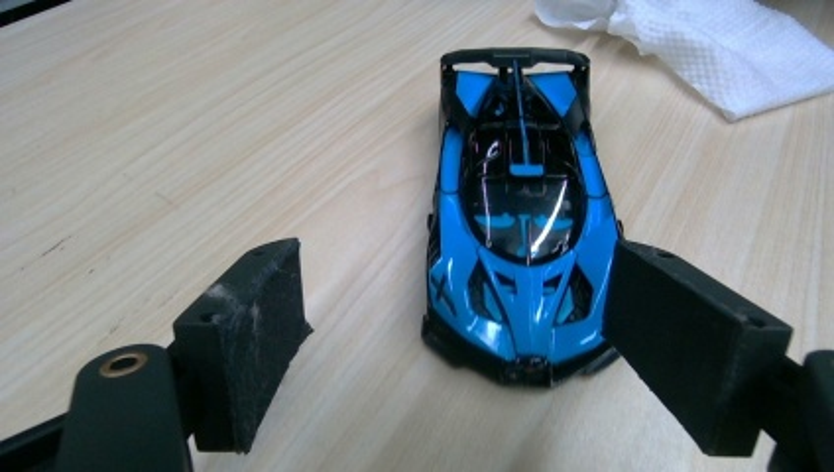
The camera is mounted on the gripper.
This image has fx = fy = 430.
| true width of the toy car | 6cm. |
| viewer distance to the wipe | 24cm. |
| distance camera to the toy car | 14cm. |
